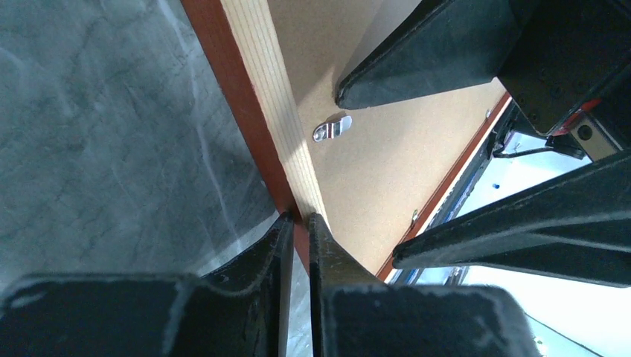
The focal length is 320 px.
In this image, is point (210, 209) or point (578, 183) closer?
point (578, 183)

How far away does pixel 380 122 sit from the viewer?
0.186 meters

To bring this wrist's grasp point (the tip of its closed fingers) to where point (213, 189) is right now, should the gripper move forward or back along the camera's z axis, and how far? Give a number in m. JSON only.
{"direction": "back", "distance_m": 0.029}

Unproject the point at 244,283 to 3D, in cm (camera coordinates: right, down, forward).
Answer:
(-1.5, 2.3, 7.0)

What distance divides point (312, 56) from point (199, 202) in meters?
0.070

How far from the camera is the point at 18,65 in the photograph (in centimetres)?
6.7

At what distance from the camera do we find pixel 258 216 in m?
0.147

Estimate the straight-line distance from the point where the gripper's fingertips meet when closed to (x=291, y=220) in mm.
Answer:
19

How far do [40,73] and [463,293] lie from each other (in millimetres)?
91

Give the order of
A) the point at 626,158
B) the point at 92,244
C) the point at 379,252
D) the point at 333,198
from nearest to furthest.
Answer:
the point at 626,158 < the point at 92,244 < the point at 333,198 < the point at 379,252

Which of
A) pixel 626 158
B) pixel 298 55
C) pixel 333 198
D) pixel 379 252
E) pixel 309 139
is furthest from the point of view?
pixel 379 252

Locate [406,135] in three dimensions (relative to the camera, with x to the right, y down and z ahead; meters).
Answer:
(0.064, -0.031, 0.225)

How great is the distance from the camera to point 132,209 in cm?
9.8

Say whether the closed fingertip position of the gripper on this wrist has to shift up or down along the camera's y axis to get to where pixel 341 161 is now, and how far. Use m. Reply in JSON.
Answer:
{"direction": "up", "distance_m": 0.028}

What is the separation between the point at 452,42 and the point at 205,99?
0.308 feet

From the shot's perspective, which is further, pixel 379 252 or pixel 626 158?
pixel 379 252

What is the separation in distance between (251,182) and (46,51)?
0.079 m

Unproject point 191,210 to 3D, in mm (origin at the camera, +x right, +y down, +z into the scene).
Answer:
(-45, 11, 116)

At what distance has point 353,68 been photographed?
14.4 cm

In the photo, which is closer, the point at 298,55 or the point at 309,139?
the point at 298,55

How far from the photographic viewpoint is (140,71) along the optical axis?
3.34 inches

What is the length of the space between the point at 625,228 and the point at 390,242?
0.222 meters

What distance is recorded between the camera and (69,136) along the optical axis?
0.078 metres

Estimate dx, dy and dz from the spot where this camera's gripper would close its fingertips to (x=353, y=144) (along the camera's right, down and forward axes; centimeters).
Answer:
(2.7, -3.7, 2.4)

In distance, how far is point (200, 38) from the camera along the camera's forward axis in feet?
0.304

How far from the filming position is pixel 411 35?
116 millimetres

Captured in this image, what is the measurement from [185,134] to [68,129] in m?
0.031
